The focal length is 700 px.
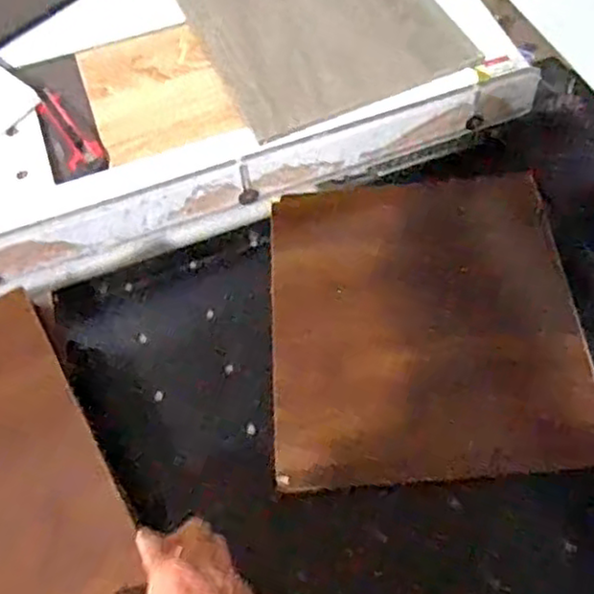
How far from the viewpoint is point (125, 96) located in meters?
0.846

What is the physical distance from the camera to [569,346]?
0.754 meters

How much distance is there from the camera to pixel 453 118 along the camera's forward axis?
32.69 inches

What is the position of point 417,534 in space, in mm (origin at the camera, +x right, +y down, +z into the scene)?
(120, 233, 707)

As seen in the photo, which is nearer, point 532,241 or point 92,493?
point 92,493

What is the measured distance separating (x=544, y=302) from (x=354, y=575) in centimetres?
35.7

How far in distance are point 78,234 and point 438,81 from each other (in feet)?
1.473

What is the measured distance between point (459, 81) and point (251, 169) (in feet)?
0.884

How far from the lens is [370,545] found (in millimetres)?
701

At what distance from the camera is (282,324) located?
79.7cm

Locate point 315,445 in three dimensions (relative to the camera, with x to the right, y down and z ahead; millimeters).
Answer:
(20, 150, 728)

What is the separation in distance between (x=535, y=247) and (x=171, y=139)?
449 mm

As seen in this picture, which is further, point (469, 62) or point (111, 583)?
point (469, 62)

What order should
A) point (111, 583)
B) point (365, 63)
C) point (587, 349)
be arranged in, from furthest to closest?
point (365, 63) > point (587, 349) > point (111, 583)

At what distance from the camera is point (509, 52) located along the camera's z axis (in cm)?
83.6

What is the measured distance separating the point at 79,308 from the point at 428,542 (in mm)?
461

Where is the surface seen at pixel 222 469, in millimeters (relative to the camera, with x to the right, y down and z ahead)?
(-74, 174, 733)

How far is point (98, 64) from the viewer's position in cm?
87.0

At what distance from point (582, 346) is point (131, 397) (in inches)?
19.40

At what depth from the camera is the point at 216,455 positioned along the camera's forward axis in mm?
746

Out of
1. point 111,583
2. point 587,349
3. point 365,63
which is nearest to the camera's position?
point 111,583

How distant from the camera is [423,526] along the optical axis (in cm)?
70.9
